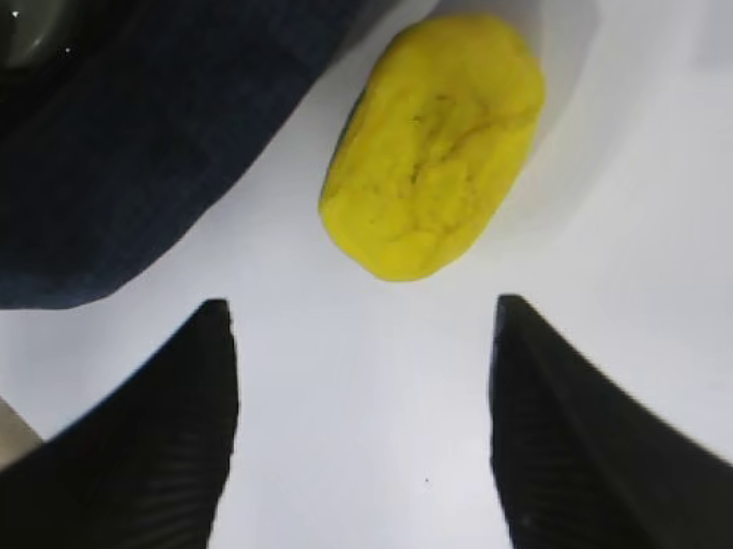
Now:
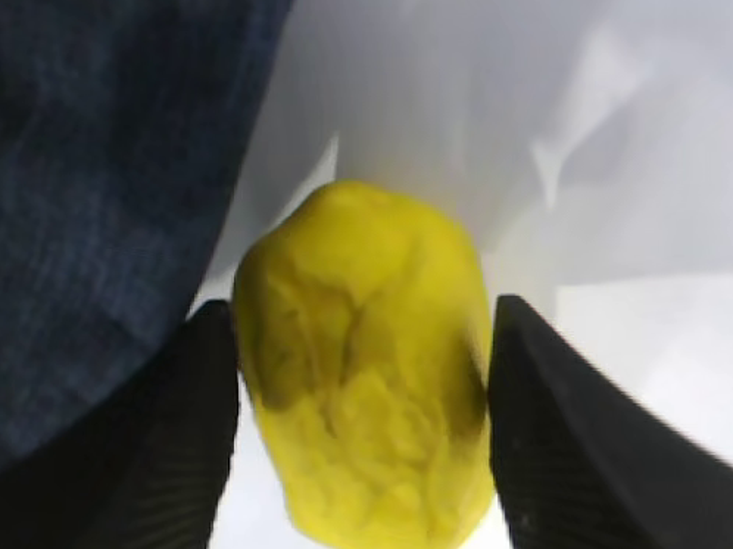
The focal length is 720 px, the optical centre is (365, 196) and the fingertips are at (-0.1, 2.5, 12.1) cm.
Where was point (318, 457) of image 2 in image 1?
[393, 188]
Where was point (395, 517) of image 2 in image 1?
[412, 247]
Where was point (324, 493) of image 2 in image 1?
[380, 209]
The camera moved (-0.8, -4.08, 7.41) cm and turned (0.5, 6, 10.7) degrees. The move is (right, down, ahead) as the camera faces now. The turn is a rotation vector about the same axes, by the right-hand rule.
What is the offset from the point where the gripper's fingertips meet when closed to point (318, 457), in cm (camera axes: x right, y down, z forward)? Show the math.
Match in image 1: (393, 188)
Lens distortion: small
Corrected for the turn = (393, 188) rotated by (-0.5, -6, -10.7) degrees = (317, 196)
Parallax in y = 196 − 457 = -261 px
Pixels from centre = 196 − 196 = 0 px
Depth = (focal length × move down − pixels from centre × move ahead) ÷ parallax = (720 × (-4.08) − 0 × 7.41) ÷ (-261) = (-2937.6 − 0) ÷ (-261) = -2937.6 ÷ (-261) = 11.3 cm
Right of the camera = (x − centre x) × depth ÷ focal length = (318 − 365) × 11.3 ÷ 720 = -0.7 cm
Down from the camera = (y − centre y) × depth ÷ focal length = (457 − 196) × 11.3 ÷ 720 = 4.1 cm
From the fingertips = (right, down, depth) − fingertips = (-0.7, 4.1, 11.3) − (-0.1, 2.5, 12.1) = (-0.6, 1.6, -0.8) cm
Between the fingers? maybe
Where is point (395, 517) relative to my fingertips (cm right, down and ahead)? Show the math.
Match in image 1: (412, 247)
Lens distortion: small
Corrected for the turn = (412, 247) rotated by (-0.5, -6, -10.7) degrees = (346, 251)
Parallax in y = 251 − 517 = -266 px
Pixels from centre = 251 − 196 = 55 px
Depth = (focal length × move down − pixels from centre × move ahead) ÷ parallax = (720 × (-4.08) − 55 × 7.41) ÷ (-266) = (-2937.6 − 407.55) ÷ (-266) = -3345.15 ÷ (-266) = 12.6 cm
Right of the camera = (x − centre x) × depth ÷ focal length = (395 − 365) × 12.6 ÷ 720 = 0.5 cm
Down from the camera = (y − centre y) × depth ÷ focal length = (517 − 196) × 12.6 ÷ 720 = 5.6 cm
From the fingertips = (right, down, depth) − fingertips = (0.5, 5.6, 12.6) − (-0.1, 2.5, 12.1) = (0.6, 3.1, 0.5) cm
Between the fingers? no
